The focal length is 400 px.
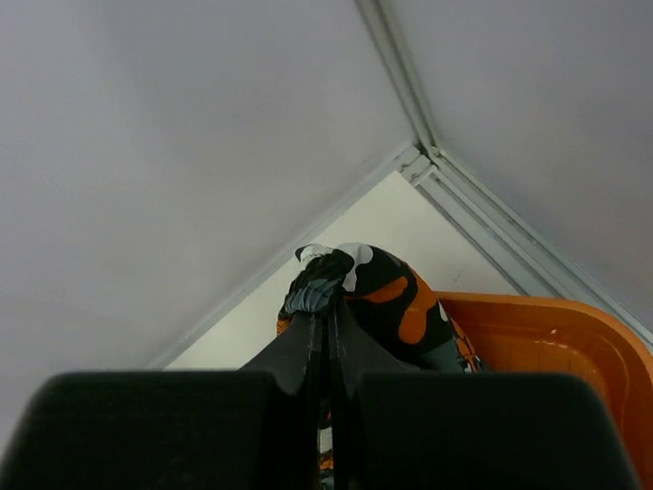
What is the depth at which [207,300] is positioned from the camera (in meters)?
0.720

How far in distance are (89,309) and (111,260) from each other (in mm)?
103

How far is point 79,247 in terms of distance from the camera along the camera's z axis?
0.507 metres

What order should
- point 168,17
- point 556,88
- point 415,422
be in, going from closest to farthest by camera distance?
point 415,422 < point 556,88 < point 168,17

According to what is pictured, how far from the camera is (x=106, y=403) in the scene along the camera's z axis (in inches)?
1.29

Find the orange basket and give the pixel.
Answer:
(550, 336)

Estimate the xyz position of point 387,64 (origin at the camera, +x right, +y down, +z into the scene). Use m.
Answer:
(0.077, -0.251, 0.541)

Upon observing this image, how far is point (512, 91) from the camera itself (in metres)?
0.353

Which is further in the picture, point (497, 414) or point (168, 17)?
point (168, 17)

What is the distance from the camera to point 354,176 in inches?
26.88

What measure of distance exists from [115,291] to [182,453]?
25.29 inches

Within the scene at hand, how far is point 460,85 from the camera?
0.437 m

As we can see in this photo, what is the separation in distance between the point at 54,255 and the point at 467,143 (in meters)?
0.562

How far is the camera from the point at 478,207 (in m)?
0.610

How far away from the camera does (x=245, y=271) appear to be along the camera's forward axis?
71.7 centimetres

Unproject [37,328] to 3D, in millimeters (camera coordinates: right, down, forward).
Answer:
(-419, 112, 564)

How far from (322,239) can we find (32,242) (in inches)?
16.39

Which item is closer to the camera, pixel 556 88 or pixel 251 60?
pixel 556 88
